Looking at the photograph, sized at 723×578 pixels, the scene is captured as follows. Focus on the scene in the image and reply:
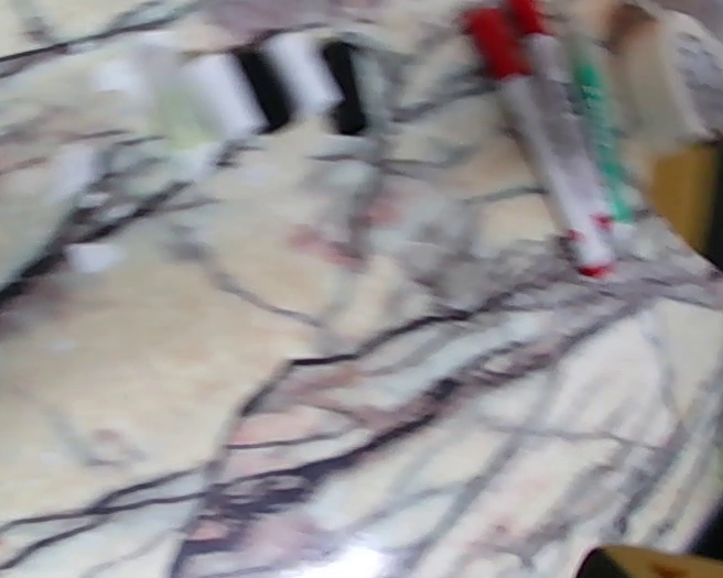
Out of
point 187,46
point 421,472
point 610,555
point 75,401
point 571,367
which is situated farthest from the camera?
point 571,367

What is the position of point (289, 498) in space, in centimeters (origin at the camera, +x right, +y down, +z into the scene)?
(-2.4, 7.4, 25.1)

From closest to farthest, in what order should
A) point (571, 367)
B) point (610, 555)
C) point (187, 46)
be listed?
point (610, 555) → point (187, 46) → point (571, 367)

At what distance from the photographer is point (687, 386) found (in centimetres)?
40.0

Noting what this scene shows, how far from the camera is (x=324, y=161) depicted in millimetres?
287

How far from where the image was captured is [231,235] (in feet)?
0.849

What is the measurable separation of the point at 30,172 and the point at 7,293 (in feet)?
0.136

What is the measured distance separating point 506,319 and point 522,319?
1.1 cm

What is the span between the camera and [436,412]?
0.294m

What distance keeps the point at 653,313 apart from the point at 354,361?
205 millimetres

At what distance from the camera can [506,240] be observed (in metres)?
0.334

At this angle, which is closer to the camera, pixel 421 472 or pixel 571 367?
pixel 421 472

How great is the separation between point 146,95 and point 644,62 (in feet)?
1.011

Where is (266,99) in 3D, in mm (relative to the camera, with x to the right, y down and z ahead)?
(-35, -70, 267)

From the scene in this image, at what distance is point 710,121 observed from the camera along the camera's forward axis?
41.7 cm

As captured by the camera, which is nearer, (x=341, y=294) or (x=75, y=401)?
(x=75, y=401)

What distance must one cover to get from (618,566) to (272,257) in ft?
0.645

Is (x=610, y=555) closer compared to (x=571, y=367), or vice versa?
(x=610, y=555)

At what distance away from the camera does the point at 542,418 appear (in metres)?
0.326

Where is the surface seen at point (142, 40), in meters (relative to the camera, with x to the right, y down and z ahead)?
(-0.080, -0.092, 0.253)

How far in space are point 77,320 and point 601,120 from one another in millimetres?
292

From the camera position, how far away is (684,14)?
1.418 ft

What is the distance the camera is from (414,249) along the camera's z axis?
303mm
